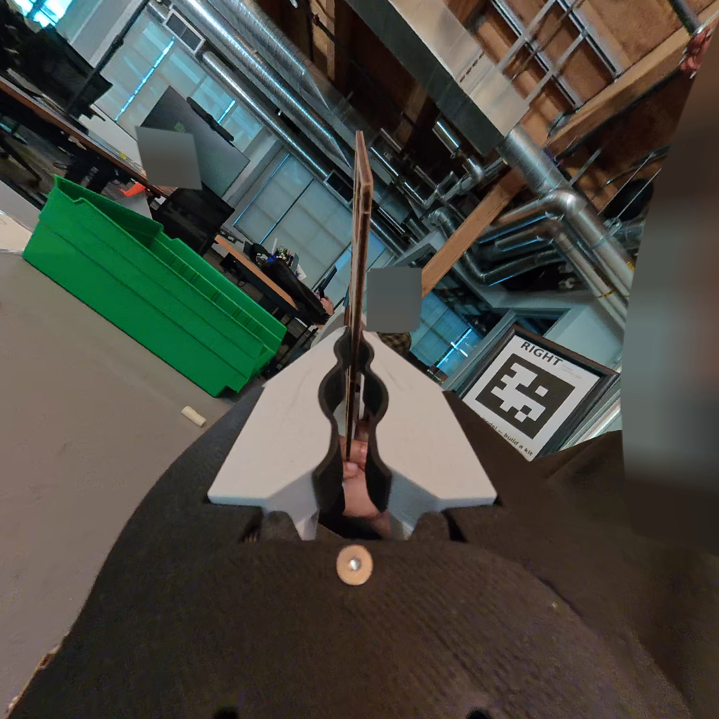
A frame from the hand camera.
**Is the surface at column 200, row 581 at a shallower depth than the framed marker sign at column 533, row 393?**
Yep

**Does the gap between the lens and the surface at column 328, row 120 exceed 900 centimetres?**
Nope

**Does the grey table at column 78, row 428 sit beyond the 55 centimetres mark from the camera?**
Nope

